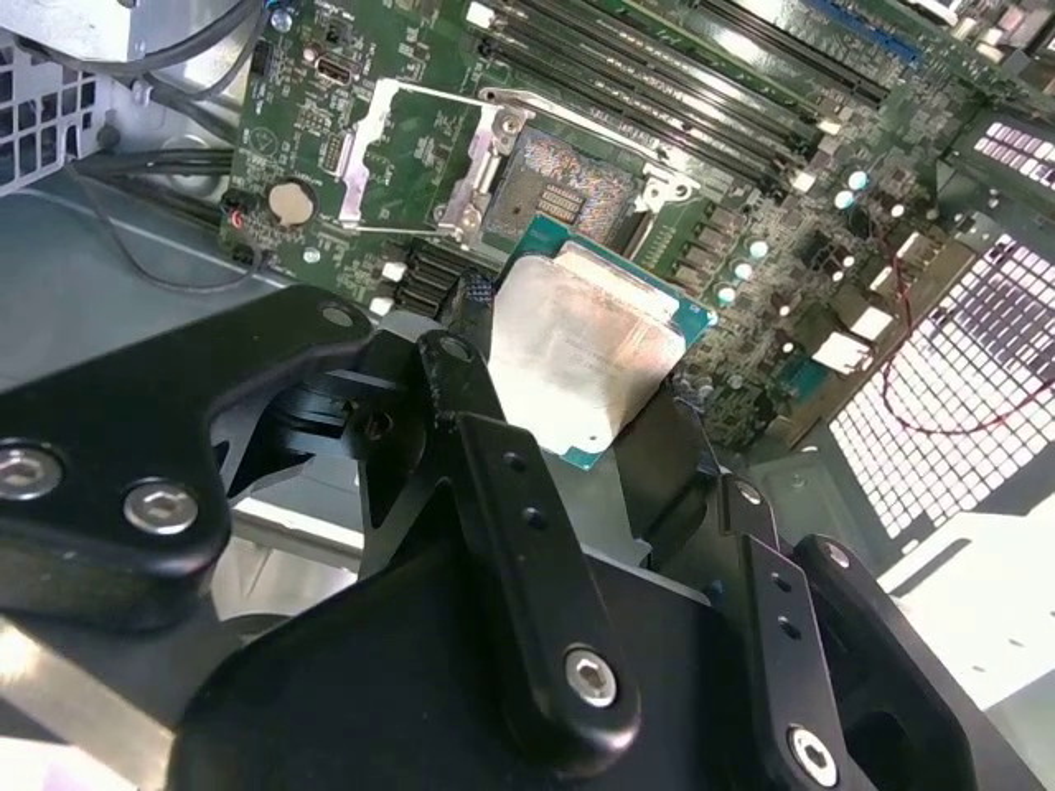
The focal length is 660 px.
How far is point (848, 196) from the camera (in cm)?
28.5
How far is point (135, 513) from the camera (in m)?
0.06
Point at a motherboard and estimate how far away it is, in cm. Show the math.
Pixel: (749, 149)
Edges: (238, 224), (938, 224)
Size in pixels = 938 − 238 = 700 px
Physical size ≈ 32.6 cm
Depth = focal length × physical size ÷ size in pixels = 660 × 32.6 ÷ 700 = 30.7 cm
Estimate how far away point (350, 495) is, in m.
0.23
